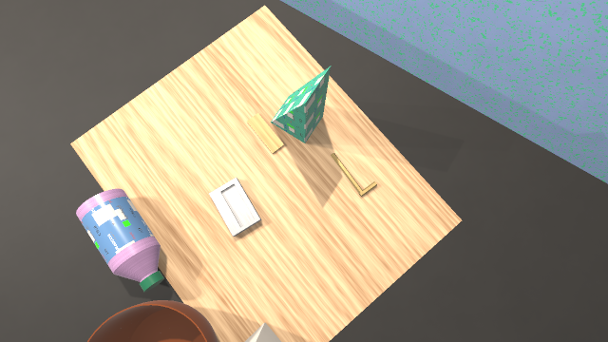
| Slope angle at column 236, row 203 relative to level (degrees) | 1 |
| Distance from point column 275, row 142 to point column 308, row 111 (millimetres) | 132 |
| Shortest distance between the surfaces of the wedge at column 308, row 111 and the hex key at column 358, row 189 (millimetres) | 46 |
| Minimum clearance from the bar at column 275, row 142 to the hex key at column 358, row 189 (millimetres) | 78 |
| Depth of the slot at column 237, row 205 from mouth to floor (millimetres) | 5 |
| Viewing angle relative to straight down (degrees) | 12 |
